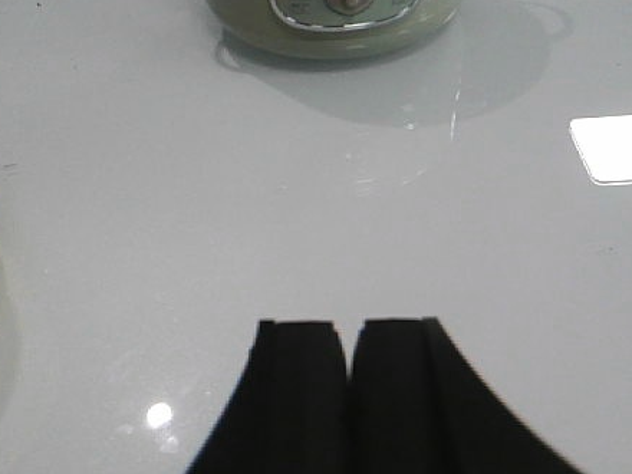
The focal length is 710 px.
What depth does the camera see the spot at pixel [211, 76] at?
612 mm
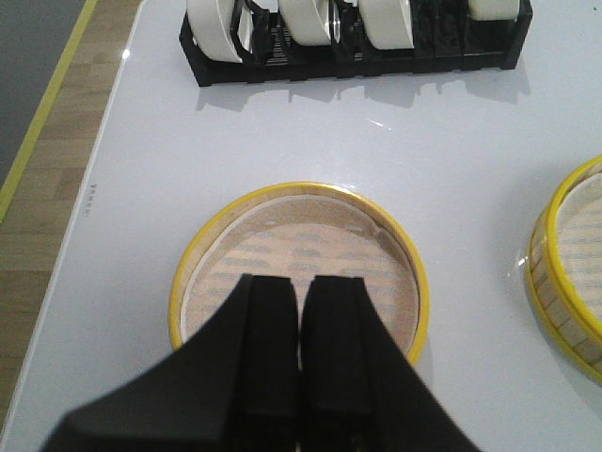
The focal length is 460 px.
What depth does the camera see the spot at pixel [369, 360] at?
83 mm
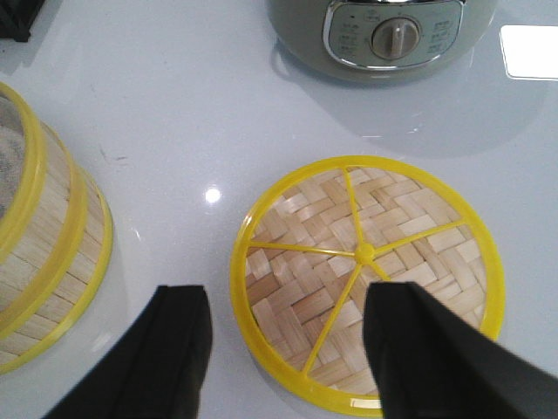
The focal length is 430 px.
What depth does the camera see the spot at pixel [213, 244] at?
396 mm
